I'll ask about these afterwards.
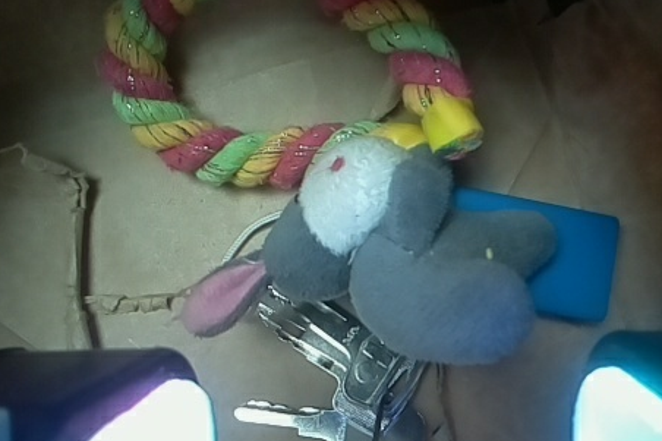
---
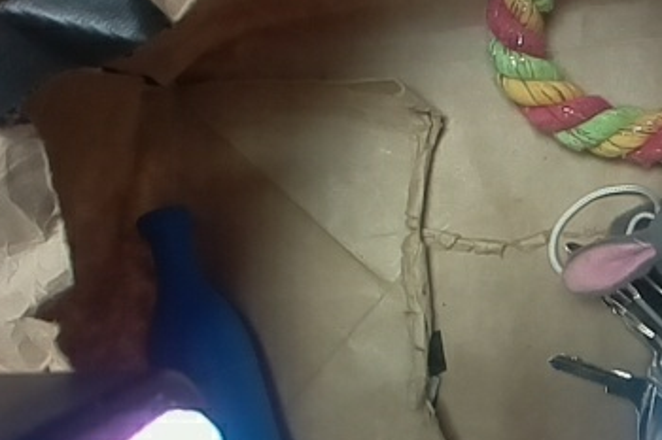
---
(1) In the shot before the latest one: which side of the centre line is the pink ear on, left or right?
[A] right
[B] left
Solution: B
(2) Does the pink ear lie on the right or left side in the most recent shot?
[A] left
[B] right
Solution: B
